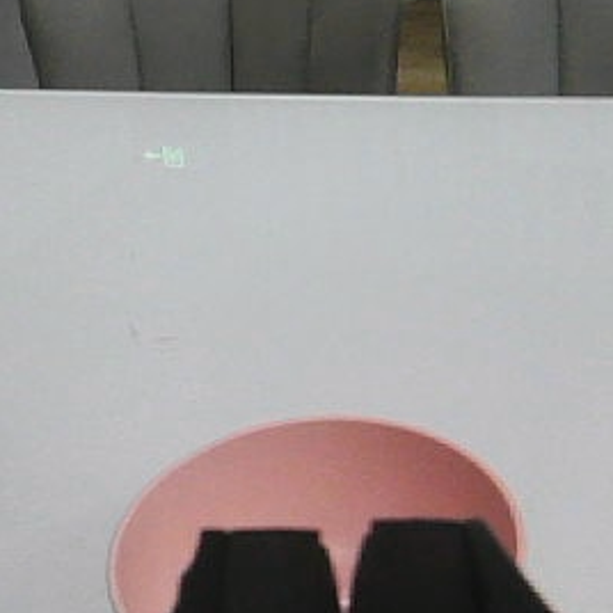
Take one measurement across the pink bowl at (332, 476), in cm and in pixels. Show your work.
Actual size ≈ 13.6 cm
Edge pixels: (111, 557), (493, 474)
Apparent size = √((493 − 111)² + (557 − 474)²) = 391 px
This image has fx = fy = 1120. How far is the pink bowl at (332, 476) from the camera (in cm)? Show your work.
Distance from the camera = focal length × actual size / apparent size = 1120 × 13.6 / 391 = 39.0 cm
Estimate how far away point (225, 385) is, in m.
0.565
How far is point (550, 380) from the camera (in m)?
0.547
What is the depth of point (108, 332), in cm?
61.9
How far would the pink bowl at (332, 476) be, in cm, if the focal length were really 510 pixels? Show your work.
Distance from the camera = focal length × actual size / apparent size = 510 × 13.6 / 391 = 17.7 cm
